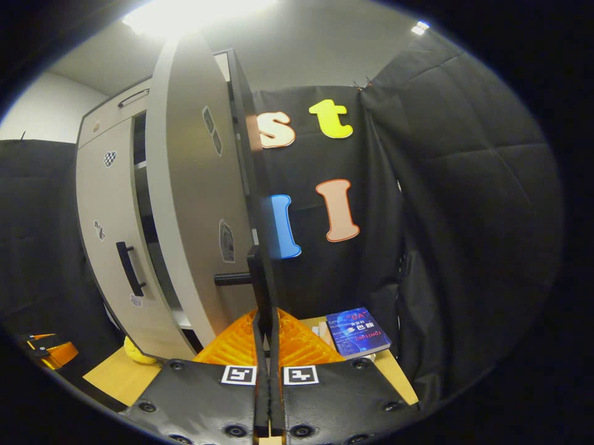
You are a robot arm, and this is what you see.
If I'm looking through this camera, how far away is pixel (345, 135)? Use millimetres. Number only.
869

quick check: pixel (227, 368) or pixel (289, 185) closer to cam?
pixel (227, 368)

Distance of pixel (323, 210) from the lens? Use millimetres. Number only.
869

Depth reading at pixel (292, 183)? Use millimetres. Number only.
845

What's the distance to pixel (337, 262) from the camera position? Use millimetres. Number only.
892

What is the distance between the camera and pixel (378, 151)? Use millimetres. Number only.
866

